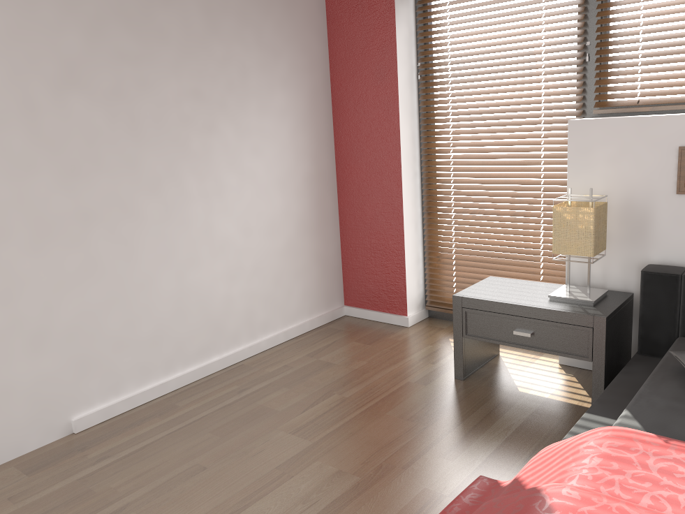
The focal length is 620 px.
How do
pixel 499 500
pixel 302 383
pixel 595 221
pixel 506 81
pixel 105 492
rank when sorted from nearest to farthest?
pixel 499 500
pixel 105 492
pixel 595 221
pixel 302 383
pixel 506 81

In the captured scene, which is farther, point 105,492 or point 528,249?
point 528,249

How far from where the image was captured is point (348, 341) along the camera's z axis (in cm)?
362

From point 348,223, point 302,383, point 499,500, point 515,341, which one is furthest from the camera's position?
point 348,223

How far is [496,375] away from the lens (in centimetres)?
303

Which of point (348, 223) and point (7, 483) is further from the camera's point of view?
point (348, 223)

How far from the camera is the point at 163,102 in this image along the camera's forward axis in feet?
9.54

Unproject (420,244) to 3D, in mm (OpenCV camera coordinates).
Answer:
(481, -76, 3848)

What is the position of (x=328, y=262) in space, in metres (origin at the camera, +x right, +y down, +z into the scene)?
(-0.09, 0.03, 3.96)

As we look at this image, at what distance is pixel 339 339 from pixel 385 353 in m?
0.37

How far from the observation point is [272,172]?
3502 mm

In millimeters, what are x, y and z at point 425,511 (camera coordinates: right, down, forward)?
(271, 831, 2026)

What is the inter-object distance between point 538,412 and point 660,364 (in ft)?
1.81

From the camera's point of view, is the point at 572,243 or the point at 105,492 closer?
the point at 105,492

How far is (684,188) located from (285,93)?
2089mm

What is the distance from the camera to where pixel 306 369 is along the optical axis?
3.25 meters

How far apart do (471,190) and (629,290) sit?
1101 millimetres

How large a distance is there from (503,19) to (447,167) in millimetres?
849

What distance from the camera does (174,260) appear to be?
3042mm

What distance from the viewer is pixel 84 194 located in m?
2.65

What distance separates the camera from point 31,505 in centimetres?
219

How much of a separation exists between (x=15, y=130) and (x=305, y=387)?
1692 mm

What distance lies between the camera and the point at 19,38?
94.0 inches
